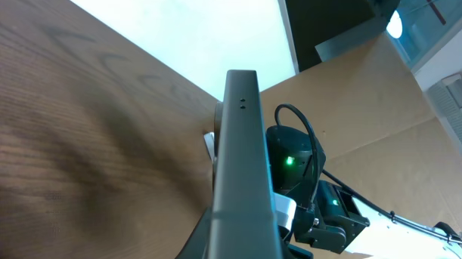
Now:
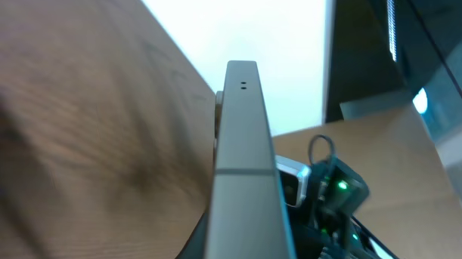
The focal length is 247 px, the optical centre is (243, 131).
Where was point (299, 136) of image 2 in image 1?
[274, 91]
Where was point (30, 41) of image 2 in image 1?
out of view
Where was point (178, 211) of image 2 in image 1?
[145, 209]
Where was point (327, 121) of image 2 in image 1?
[302, 70]
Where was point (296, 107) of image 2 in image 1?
[264, 62]
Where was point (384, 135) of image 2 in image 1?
[360, 72]
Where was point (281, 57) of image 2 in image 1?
[230, 10]
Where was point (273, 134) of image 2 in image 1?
hidden
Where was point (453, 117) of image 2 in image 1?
[429, 36]
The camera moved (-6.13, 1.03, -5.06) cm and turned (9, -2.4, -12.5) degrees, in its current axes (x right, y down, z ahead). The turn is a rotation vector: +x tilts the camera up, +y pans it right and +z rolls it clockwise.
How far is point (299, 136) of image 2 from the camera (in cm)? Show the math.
Match in image 1: (274, 91)
Lens distortion: small
Without the rotation = (274, 91) rotated by (-9, 2.4, 12.5) degrees = (288, 138)
Shift in x = 288 - 299 = -11 px
Pixels from centre = 288 - 243 = 45 px
Depth = (focal length * move right - pixels from centre * move ahead) / shift = (247 * (-6.13) - 45 * (-5.06)) / (-11) = (-1514.11 - (-227.7)) / (-11) = -1286.41 / (-11) = 116.9 cm
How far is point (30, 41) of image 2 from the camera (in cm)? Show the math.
Match in image 1: out of view, so can't triangulate
Depth ≈ 24.1 cm
